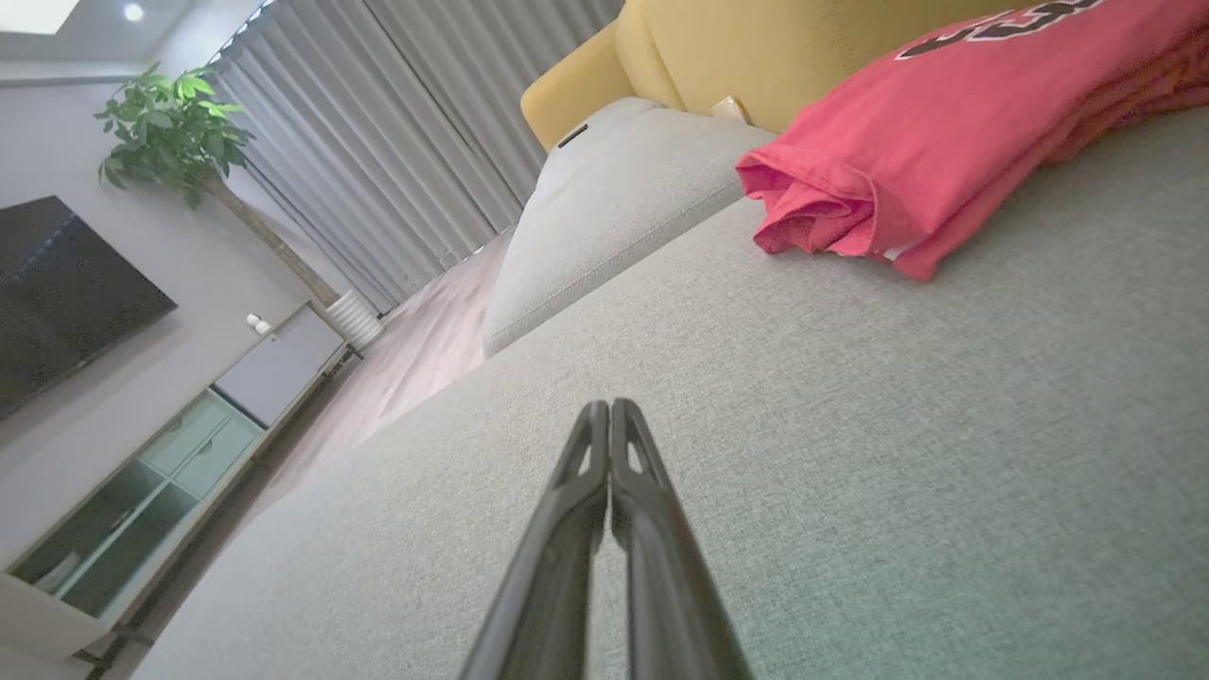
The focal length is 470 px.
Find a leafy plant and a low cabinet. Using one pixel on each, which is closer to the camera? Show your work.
Leafy plant: pixel (171, 124), depth ≈ 253.5 cm
Low cabinet: pixel (189, 444), depth ≈ 192.2 cm
Comparison: 192.2 < 253.5
Closer to the camera: low cabinet
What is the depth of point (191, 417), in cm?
197.3
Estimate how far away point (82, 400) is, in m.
1.894
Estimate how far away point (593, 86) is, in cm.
252.2
